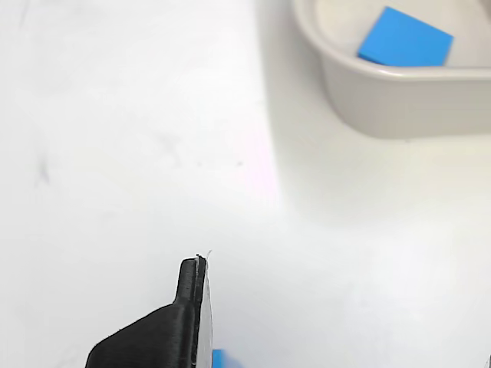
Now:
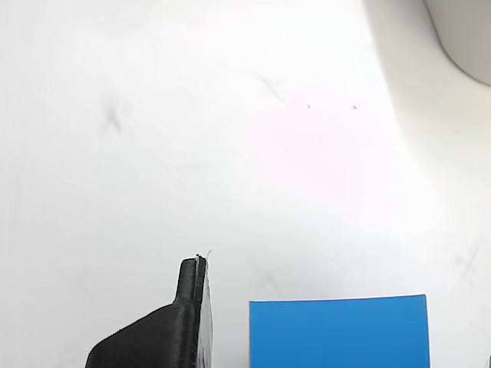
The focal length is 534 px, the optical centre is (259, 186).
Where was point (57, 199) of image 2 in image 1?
out of view
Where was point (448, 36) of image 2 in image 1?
[334, 93]
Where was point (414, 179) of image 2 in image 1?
[287, 231]
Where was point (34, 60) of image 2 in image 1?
out of view
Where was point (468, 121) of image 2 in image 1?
[347, 175]
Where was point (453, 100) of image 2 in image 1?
[335, 155]
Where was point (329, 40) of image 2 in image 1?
[226, 101]
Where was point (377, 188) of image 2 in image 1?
[251, 241]
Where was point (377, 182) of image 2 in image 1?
[253, 235]
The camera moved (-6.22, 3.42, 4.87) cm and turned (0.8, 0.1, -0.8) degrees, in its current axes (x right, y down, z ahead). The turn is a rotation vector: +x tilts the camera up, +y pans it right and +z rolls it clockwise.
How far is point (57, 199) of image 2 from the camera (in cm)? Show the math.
Same point in image 1: out of view, so can't triangulate
Estimated depth: about 25.6 cm
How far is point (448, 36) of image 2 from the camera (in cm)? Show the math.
Same point in image 1: (334, 93)
Lens distortion: too large to triangulate
Estimated depth: about 27.7 cm
